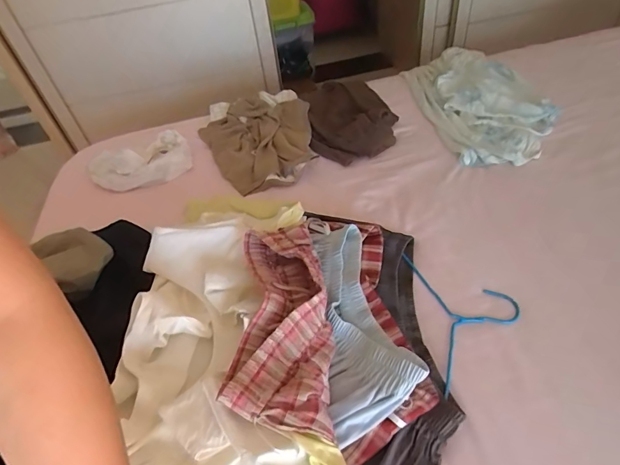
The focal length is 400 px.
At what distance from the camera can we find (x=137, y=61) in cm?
136.5

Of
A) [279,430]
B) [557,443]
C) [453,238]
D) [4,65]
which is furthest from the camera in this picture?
[4,65]

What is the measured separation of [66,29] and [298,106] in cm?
80.3

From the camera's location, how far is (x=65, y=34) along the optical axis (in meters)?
1.232

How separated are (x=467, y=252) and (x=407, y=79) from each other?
64.8 centimetres

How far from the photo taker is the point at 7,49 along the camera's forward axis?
119.3cm

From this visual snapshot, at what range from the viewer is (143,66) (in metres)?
1.378

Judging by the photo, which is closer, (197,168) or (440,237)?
(440,237)

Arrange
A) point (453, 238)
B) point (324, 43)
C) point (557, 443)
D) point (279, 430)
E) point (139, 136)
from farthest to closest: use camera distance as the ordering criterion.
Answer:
point (324, 43) > point (139, 136) > point (453, 238) > point (557, 443) > point (279, 430)

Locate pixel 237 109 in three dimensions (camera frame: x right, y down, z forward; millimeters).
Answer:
(-182, -311, 1015)

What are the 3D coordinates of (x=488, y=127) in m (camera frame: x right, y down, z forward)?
(0.389, -0.229, 0.875)

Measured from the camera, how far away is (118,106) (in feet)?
4.672

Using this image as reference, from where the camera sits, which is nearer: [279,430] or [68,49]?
[279,430]

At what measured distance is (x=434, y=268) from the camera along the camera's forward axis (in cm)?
64.3

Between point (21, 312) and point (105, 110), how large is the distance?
1385 mm

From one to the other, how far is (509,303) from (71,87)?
1.434 metres

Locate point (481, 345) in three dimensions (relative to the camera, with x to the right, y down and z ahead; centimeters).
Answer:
(23.8, 15.7, 55.6)

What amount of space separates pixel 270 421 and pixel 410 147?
2.198 ft

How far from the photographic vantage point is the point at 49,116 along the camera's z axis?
4.420 ft

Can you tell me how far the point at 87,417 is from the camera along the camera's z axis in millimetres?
244

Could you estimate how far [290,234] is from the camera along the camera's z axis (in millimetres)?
625

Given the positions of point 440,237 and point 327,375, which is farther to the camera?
point 440,237

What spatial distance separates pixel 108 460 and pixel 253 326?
0.255 m
